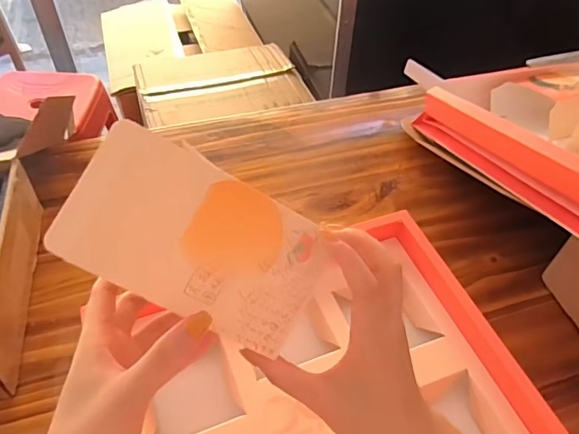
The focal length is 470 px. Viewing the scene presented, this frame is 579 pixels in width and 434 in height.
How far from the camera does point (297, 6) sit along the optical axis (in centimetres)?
202.3

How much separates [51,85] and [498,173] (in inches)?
49.41

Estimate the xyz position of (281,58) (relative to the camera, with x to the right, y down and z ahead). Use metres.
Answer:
(-0.027, -0.517, 1.546)

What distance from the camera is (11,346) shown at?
0.47m

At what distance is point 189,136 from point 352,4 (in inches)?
23.92

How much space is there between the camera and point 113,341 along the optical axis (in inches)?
11.16

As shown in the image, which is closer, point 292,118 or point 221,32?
point 292,118

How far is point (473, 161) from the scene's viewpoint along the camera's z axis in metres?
0.60

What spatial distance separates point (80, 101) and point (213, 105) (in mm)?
360

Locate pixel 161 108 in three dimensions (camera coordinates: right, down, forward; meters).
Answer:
(-0.358, -0.306, 1.327)

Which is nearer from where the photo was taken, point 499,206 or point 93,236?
point 93,236

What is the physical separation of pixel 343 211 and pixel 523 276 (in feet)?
0.76

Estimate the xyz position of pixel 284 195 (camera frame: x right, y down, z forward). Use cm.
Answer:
(-0.7, -2.9, 65.2)

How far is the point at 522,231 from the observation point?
584mm

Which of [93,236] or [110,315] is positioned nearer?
[93,236]

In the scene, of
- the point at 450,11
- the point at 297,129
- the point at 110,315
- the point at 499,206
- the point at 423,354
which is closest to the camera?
the point at 110,315

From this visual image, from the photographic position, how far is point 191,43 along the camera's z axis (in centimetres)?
186.1

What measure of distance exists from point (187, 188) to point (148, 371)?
10.1 centimetres

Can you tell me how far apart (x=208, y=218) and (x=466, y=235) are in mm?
424

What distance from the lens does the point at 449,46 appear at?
1862 millimetres

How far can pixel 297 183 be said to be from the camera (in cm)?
67.5

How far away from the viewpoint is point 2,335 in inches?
17.69

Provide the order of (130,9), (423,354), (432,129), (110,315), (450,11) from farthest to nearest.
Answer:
(130,9) > (450,11) > (432,129) > (423,354) > (110,315)
